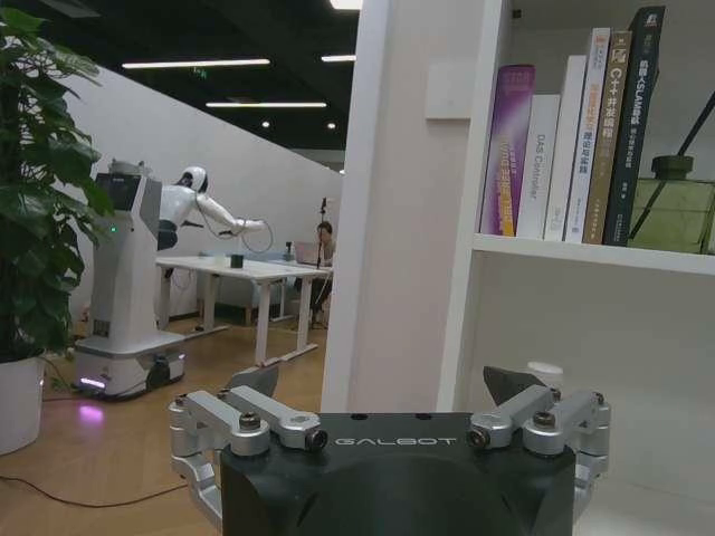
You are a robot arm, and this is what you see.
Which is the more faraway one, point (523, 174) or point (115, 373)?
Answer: point (115, 373)
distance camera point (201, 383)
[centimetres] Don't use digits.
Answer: two hundred eighty-four centimetres
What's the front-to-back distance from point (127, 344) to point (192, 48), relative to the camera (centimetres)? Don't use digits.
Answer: four hundred eleven centimetres
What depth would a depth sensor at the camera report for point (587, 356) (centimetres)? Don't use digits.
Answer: sixty-seven centimetres
